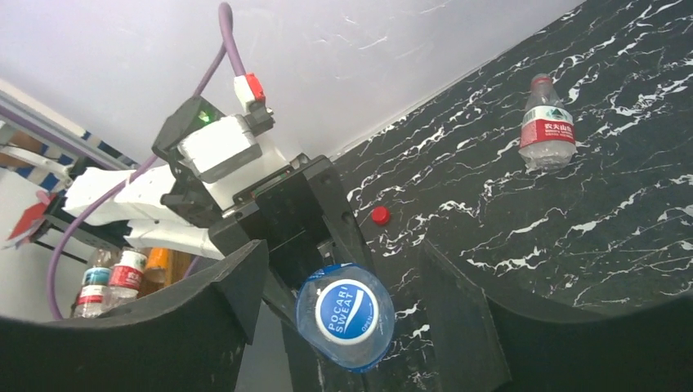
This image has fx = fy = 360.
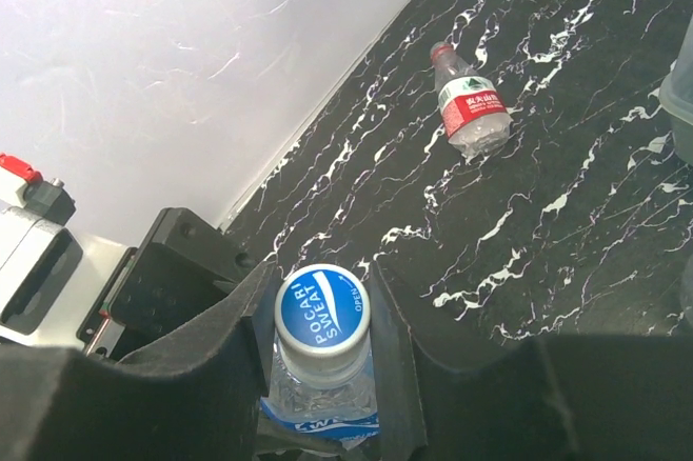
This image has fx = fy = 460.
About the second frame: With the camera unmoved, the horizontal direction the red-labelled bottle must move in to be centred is left.
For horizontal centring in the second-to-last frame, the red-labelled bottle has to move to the left.
